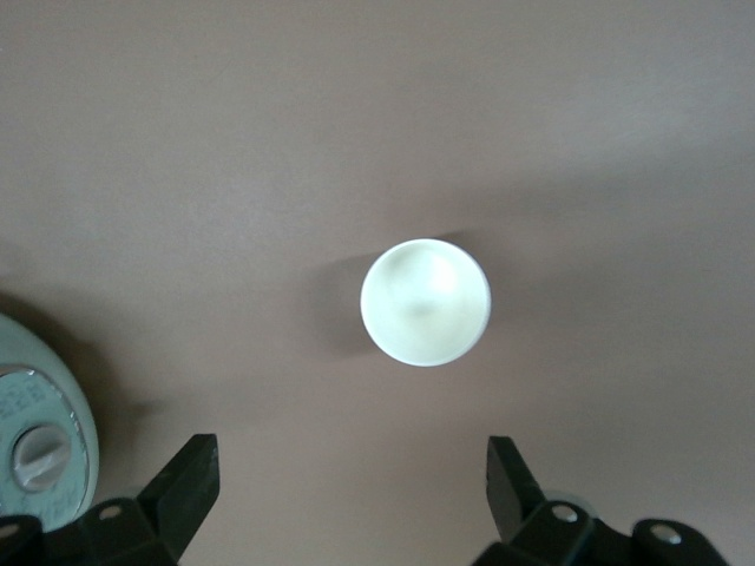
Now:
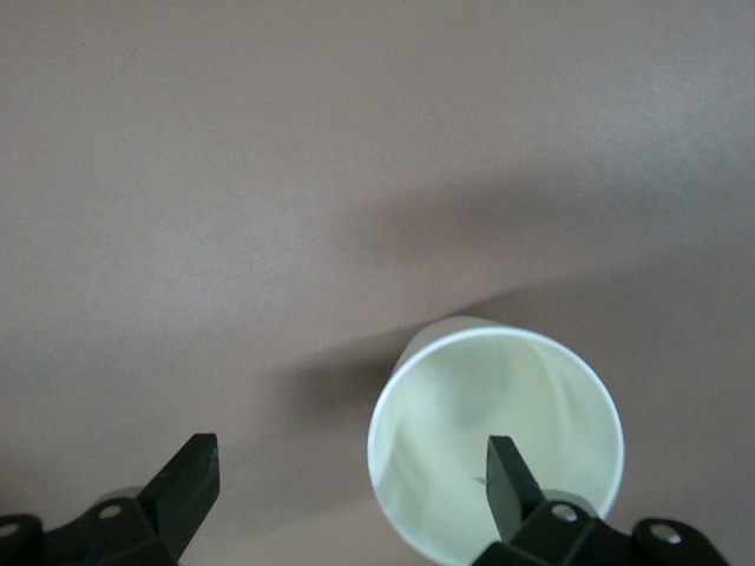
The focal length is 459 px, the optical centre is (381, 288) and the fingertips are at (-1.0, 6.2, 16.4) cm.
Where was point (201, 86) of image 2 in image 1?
[271, 90]
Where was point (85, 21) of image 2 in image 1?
[197, 42]
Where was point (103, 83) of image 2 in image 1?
[206, 83]
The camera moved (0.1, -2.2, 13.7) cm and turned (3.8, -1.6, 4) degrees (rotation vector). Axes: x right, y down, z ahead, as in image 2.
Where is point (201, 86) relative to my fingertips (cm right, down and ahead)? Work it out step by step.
In image 1: (271, 90)
Lens distortion: small
With the camera's turn undone = (271, 90) rotated by (-3.8, 1.6, -4) degrees = (275, 134)
Shift in x = 275 - 201 = 74 px
Pixels from centre = 275 - 381 = -106 px
Depth = (focal length * move right - pixels from centre * move ahead) / shift = (459 * 0.1 - (-106) * 13.7) / 74 = (45.9 - (-1452.2)) / 74 = 1498.1 / 74 = 20.2 cm
Right of the camera ~ -8.1 cm
Down from the camera ~ -9.0 cm
Offset = (right, down, depth) - fingertips = (-8.1, -9.0, 20.2) - (-1.0, 6.2, 16.4) = (-7.1, -15.2, 3.8) cm
Would closing now pinch that exact spot? no
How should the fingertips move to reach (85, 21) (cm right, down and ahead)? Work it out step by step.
In image 1: (197, 42)
Lens distortion: small
With the camera's turn undone = (197, 42) rotated by (-3.8, 1.6, -4) degrees = (202, 95)
Shift in x = 202 - 85 = 117 px
Pixels from centre = 202 - 381 = -179 px
Depth = (focal length * move right - pixels from centre * move ahead) / shift = (459 * 0.1 - (-179) * 13.7) / 117 = (45.9 - (-2452.3)) / 117 = 2498.2 / 117 = 21.4 cm
Right of the camera ~ -13.9 cm
Down from the camera ~ -12.6 cm
Offset = (right, down, depth) - fingertips = (-13.9, -12.6, 21.4) - (-1.0, 6.2, 16.4) = (-12.9, -18.8, 5.0) cm
Would closing now pinch that exact spot? no
